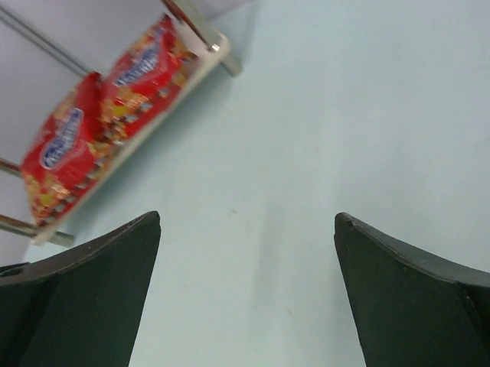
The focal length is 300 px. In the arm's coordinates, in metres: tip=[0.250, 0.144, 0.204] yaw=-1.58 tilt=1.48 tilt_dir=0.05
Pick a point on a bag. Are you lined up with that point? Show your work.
Bag: pixel (147, 78)
Spot straight below the gripper: (354, 289)
Offset right in the image ~ -0.207 m
Offset up in the image ~ 0.306 m
Image right, in the arm's axes = (cos(yaw), sin(yaw)) = (cos(-1.58), sin(-1.58)) = (-0.009, -1.000)
Image up, in the arm's axes = (-sin(yaw), cos(yaw)) = (1.000, -0.009)
Move = offset right * image right + offset up * image up = -0.207 * (-0.009, -1.000) + 0.306 * (1.000, -0.009) = (0.308, 0.204) m
Goal = tip + move = (0.250, 0.144) + (0.308, 0.204) = (0.558, 0.348) m
Length of the move = sqrt(0.308**2 + 0.204**2) = 0.369 m
Lined up (within 0.02 m)? 0.369 >= 0.02, so no
